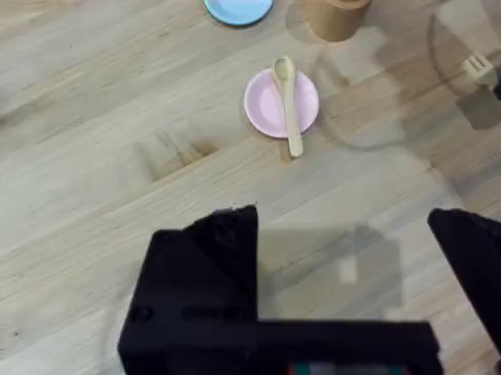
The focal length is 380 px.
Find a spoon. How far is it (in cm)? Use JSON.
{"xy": [287, 89], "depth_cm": 39.7}
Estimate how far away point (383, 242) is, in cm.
39.0
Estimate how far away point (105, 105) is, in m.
0.406
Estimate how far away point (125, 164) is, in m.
0.396
